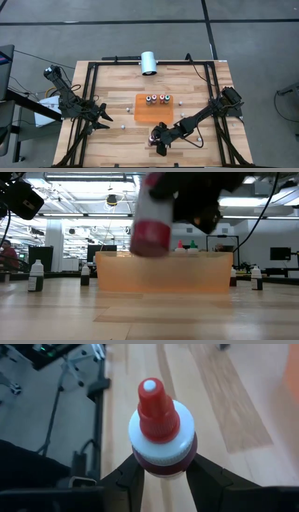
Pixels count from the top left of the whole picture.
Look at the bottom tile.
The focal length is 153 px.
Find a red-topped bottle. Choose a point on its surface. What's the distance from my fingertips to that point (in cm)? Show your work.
Where the fingertips would meet: at (164, 454), depth ≈ 10.9 cm
Red-topped bottle: at (161, 432), depth ≈ 6.2 cm
Ahead = object depth - fingertip depth = 6.2 - 10.9 = -4.7 cm
Right of the fingertips ≈ -0.6 cm
Down from the fingertips ≈ -1.7 cm
Straight-line distance = √(ahead² + right² + down²) = √((-4.7)² + (-0.6)² + (-1.7)²) = 5.0 cm
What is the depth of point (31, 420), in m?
2.149
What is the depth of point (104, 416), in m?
0.286
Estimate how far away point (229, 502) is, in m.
0.055
